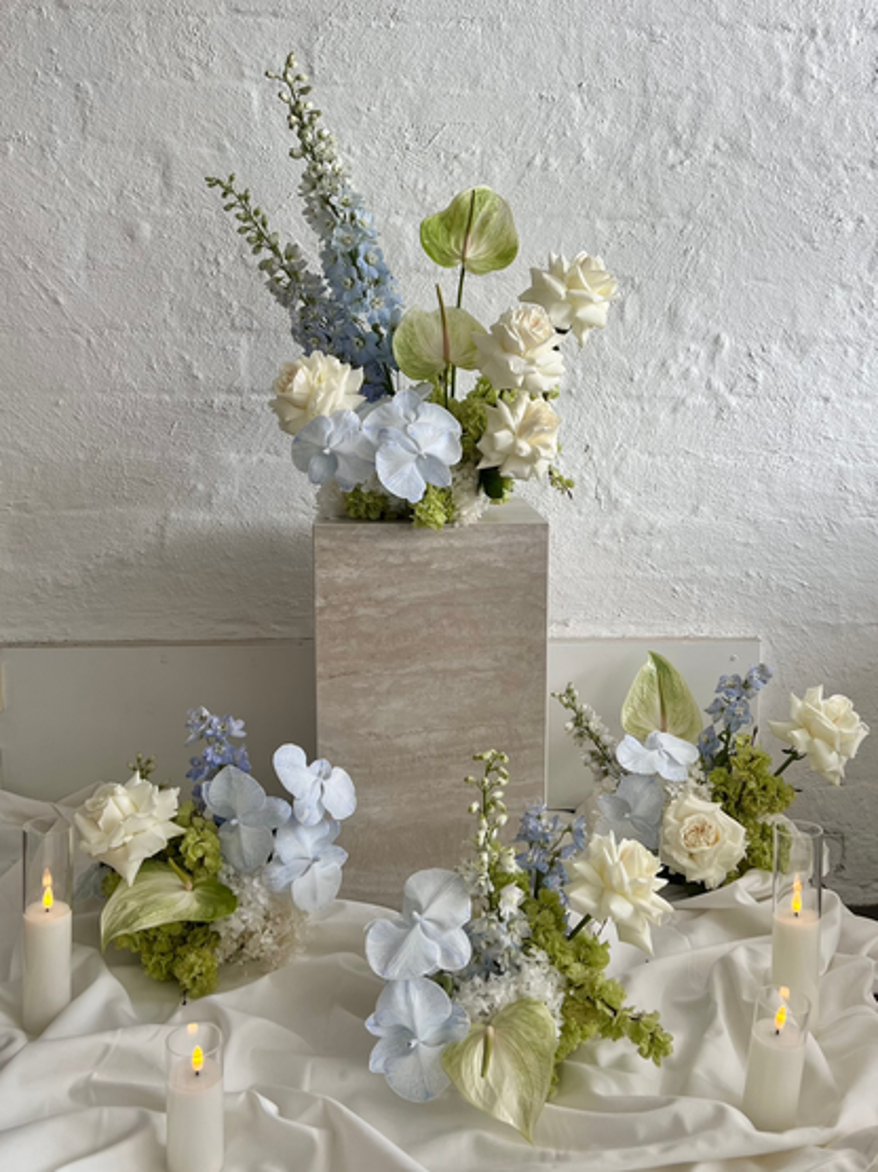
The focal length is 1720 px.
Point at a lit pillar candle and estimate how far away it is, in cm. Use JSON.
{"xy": [47, 925], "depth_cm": 176.5}
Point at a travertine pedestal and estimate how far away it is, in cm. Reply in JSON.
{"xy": [429, 678], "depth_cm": 196.0}
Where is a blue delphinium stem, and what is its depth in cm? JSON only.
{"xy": [345, 241], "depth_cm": 191.9}
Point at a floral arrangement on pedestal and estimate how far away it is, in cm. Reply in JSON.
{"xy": [423, 347], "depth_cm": 191.6}
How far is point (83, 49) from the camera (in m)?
2.18
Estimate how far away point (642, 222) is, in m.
2.27
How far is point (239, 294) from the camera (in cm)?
225.3
